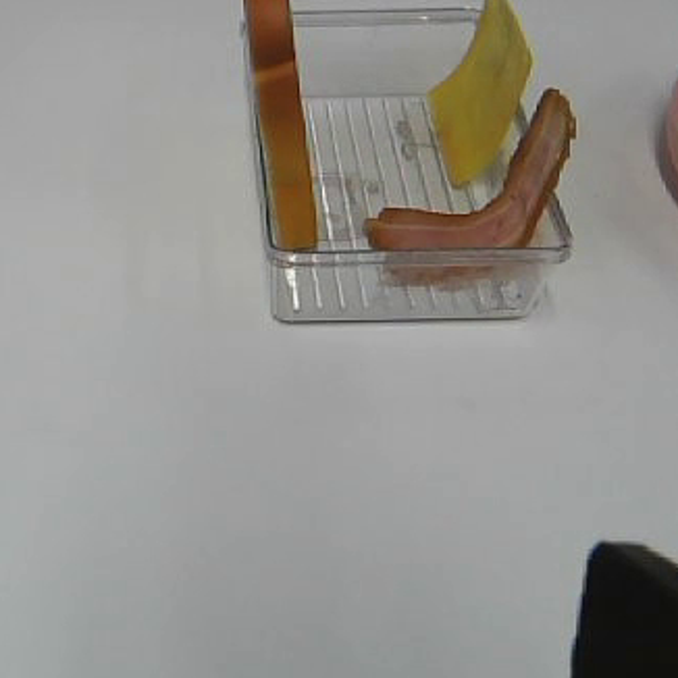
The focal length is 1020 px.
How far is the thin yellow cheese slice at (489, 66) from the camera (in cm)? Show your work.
Real size ≈ 8.3 cm
Edges: (445, 164), (515, 12)
Size in the image = √((515 − 445)² + (164 − 12)²) = 167 px
Depth = focal length × real size ÷ size in the image = 1020 × 8.3 ÷ 167 = 50.7 cm
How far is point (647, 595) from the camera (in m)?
0.105
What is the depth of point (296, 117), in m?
0.449
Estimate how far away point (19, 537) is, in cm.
40.4
